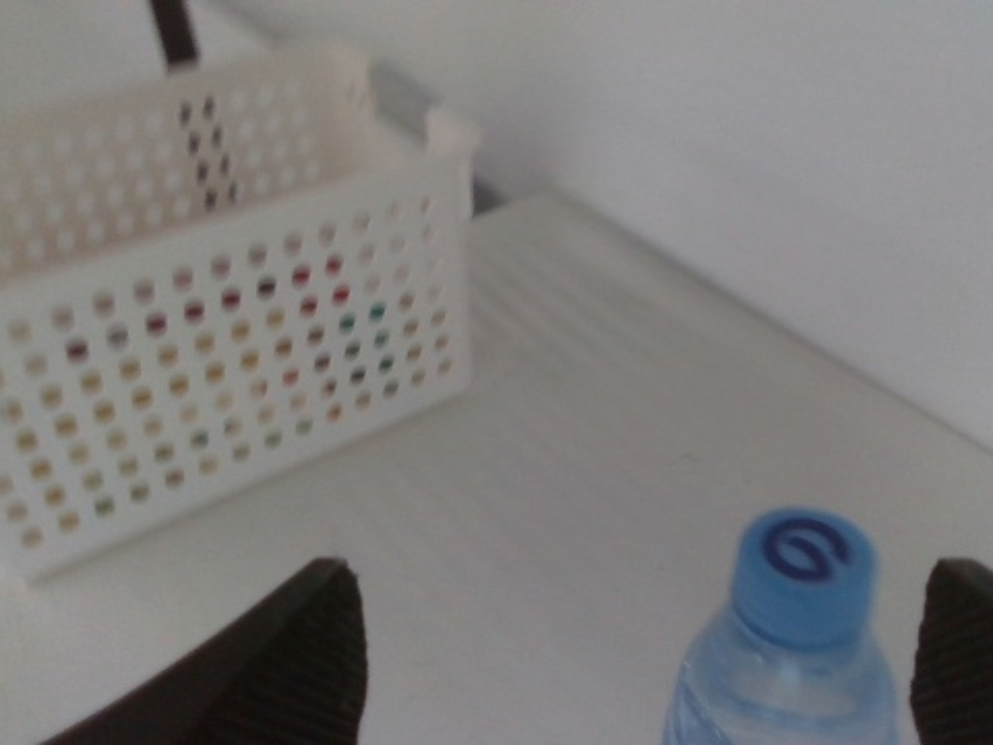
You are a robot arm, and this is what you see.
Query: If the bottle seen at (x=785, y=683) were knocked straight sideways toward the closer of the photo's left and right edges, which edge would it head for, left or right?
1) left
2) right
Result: 2)
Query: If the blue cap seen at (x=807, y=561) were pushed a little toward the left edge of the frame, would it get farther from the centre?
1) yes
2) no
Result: 2)
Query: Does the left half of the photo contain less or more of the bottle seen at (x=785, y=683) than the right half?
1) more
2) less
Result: 2)
